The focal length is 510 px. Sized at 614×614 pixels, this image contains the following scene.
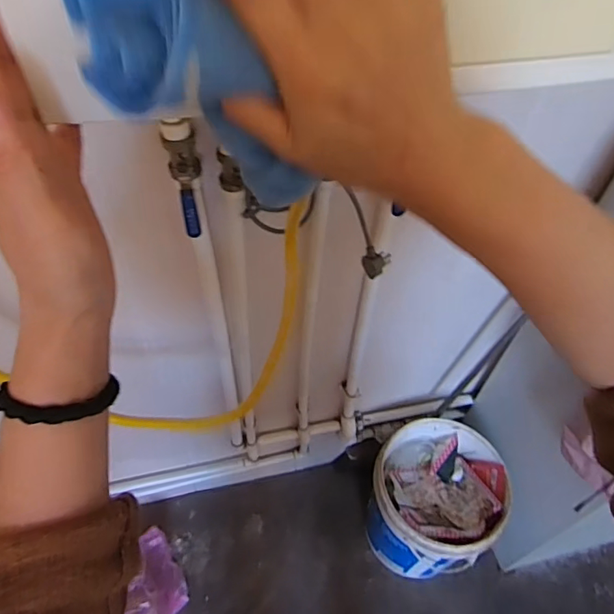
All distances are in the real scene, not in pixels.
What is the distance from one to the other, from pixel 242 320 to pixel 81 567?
60.5 centimetres

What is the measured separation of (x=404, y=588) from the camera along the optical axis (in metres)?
1.336

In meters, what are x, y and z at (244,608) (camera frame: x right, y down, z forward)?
(-0.160, 0.767, 1.289)

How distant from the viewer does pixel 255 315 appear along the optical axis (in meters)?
0.834

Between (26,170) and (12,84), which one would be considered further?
(12,84)

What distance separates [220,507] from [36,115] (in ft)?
4.545

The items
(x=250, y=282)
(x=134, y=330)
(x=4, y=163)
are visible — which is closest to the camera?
(x=4, y=163)

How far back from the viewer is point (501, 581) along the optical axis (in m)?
1.355

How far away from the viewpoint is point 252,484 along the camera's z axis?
1476mm

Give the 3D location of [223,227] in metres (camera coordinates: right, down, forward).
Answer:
(-0.113, -0.107, 0.684)

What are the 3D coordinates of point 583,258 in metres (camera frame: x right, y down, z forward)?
(0.136, -0.024, 0.248)

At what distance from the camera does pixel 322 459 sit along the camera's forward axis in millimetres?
1503

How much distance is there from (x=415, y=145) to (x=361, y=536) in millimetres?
1376

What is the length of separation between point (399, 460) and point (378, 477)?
103 millimetres

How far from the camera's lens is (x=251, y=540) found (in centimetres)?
139.1

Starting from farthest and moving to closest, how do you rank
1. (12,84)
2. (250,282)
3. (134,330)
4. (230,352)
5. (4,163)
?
(134,330), (230,352), (250,282), (12,84), (4,163)

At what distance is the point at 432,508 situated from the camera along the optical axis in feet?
3.834

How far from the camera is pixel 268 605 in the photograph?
129.3 centimetres

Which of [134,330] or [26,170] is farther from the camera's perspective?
[134,330]

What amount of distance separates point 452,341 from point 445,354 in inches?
1.82

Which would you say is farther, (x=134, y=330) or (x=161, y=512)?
(x=161, y=512)

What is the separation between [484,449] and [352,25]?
121.7cm

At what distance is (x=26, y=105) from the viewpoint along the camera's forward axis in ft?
0.730
